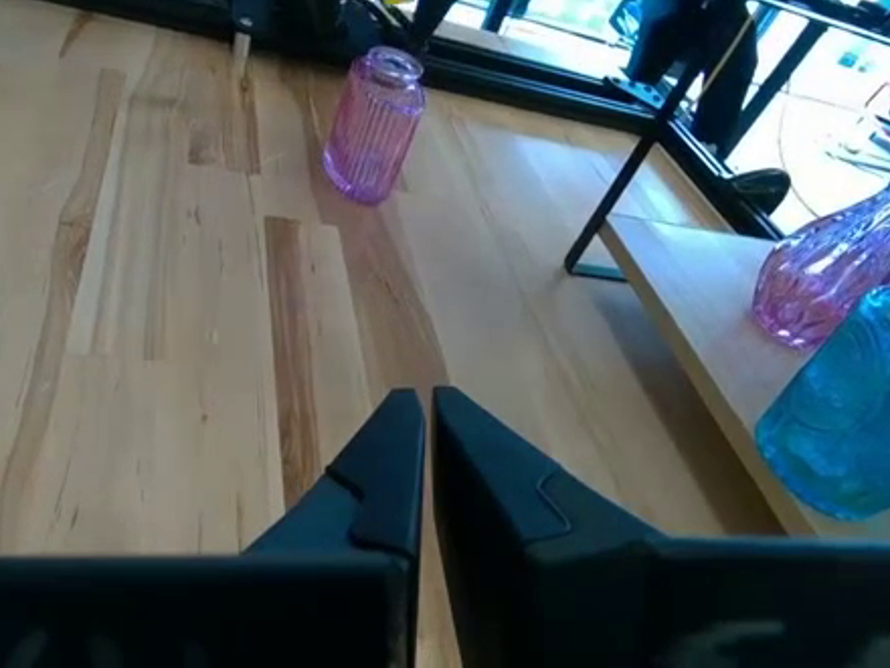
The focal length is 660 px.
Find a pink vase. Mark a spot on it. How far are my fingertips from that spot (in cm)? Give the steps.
Where the fingertips would meet: at (425, 418), depth ≈ 10.9 cm
Pink vase: at (383, 102), depth ≈ 38.0 cm
Ahead = object depth - fingertip depth = 38.0 - 10.9 = 27.1 cm
Right of the fingertips ≈ 0.2 cm
Down from the fingertips ≈ -13.6 cm
Total distance = sqrt(ahead^2 + right^2 + down^2) = sqrt(27.1^2 + 0.2^2 + (-13.6)^2) = 30.3 cm
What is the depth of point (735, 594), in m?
0.035
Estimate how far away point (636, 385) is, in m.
0.369
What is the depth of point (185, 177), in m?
0.382
